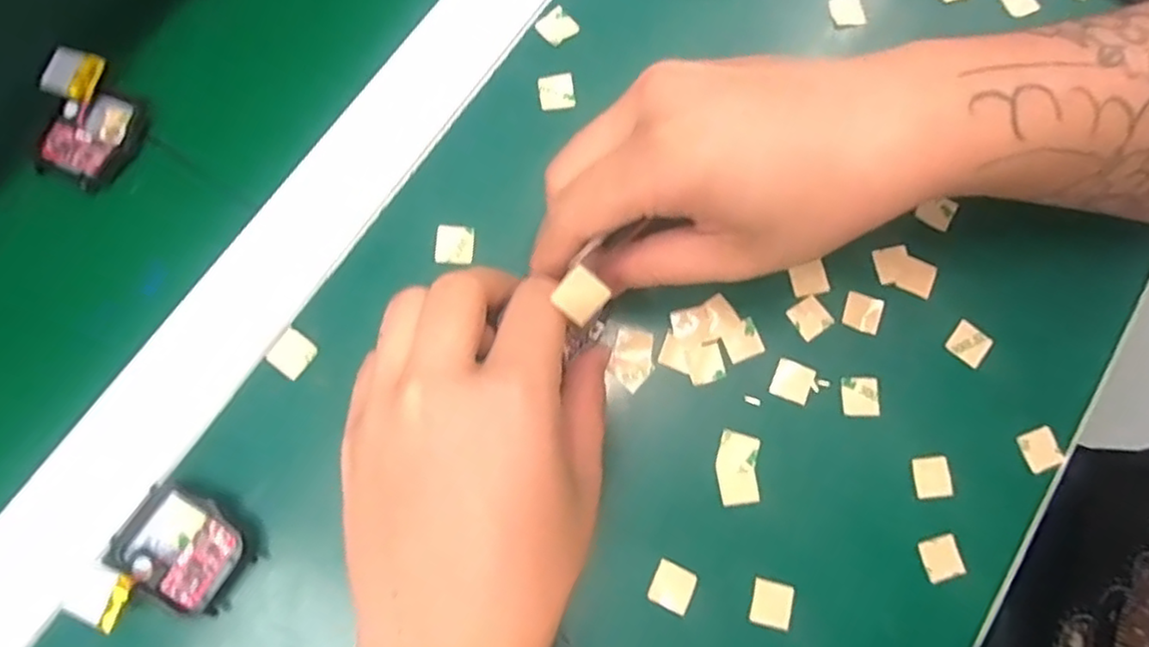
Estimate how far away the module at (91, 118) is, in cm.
28.5
